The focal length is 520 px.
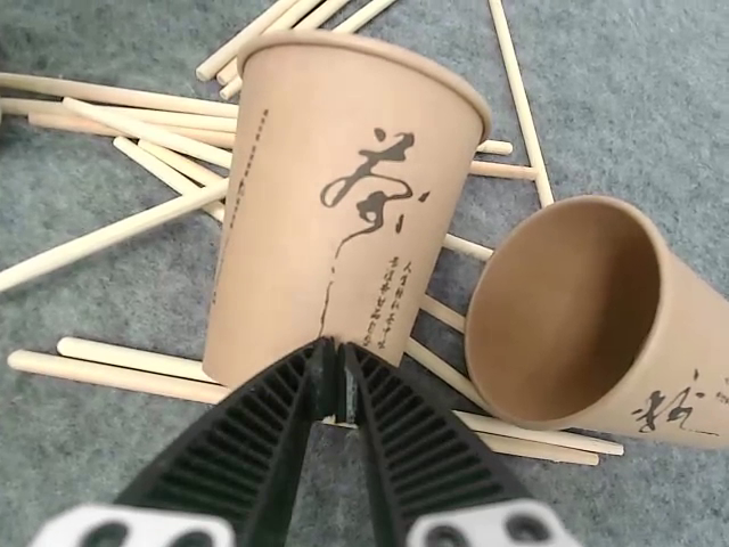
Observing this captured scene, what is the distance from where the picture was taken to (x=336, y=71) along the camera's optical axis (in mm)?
114

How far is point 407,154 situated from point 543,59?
0.562 feet

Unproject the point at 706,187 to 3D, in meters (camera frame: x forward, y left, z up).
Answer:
(0.257, -0.172, 0.041)

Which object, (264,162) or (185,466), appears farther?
(264,162)

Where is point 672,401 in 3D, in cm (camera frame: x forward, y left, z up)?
(14.2, -8.6, -3.6)

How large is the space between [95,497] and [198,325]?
0.054 metres

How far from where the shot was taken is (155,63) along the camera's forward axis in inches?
7.43

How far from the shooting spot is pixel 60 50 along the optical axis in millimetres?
179

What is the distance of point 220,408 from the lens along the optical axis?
3.83 inches

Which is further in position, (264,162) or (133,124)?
(133,124)

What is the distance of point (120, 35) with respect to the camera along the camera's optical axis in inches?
7.41

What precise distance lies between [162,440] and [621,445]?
162mm

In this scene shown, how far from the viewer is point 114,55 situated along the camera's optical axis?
0.607 feet

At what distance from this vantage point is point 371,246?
0.412ft

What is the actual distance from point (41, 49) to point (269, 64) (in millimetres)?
108

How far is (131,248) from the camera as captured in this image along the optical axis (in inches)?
6.50

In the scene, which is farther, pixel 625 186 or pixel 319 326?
pixel 625 186

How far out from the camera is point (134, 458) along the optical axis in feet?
0.484

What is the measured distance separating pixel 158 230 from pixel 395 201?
87mm

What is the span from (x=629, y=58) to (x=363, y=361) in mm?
246

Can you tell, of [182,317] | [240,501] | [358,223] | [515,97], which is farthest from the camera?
[515,97]

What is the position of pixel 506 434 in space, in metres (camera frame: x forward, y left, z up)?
(0.183, -0.052, -0.058)

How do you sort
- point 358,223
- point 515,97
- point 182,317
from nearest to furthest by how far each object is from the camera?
point 358,223
point 182,317
point 515,97
